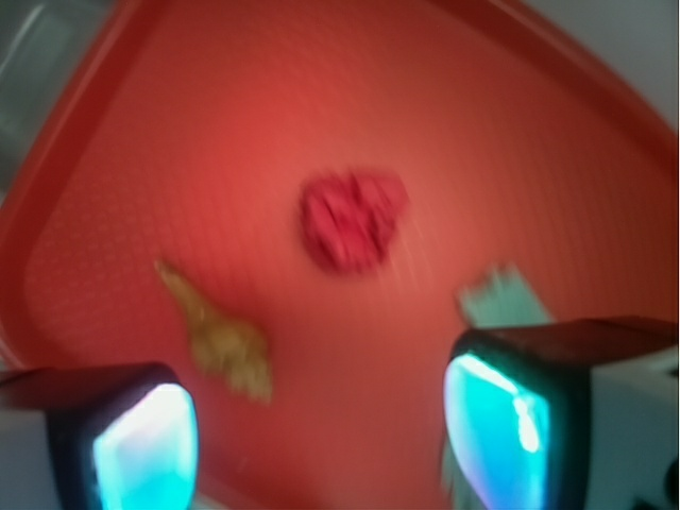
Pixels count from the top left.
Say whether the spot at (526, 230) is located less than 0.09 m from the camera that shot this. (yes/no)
no
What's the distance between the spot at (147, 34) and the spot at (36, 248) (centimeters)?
12.7 cm
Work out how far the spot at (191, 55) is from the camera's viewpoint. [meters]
0.177 m
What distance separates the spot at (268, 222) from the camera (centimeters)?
17.8 cm
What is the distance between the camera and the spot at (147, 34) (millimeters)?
174 mm
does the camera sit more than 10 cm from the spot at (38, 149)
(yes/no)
yes
